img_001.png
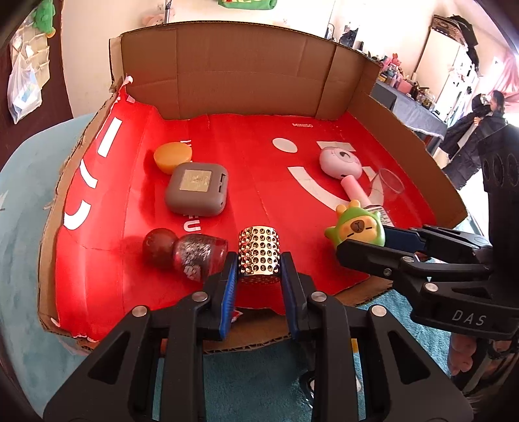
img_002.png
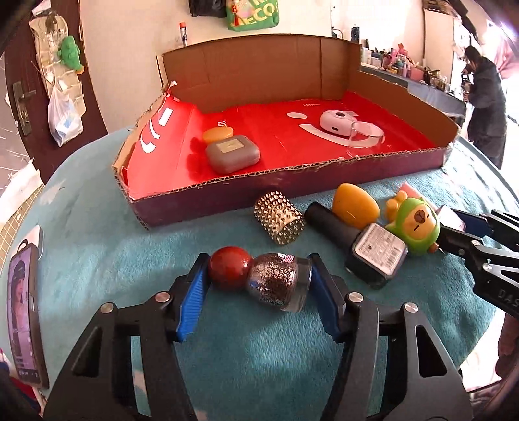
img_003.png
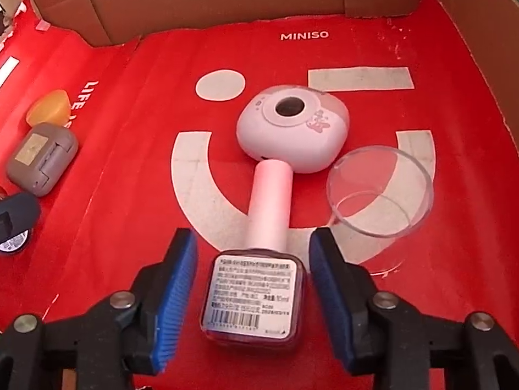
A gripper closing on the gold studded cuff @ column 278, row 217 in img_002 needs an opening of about 25mm.
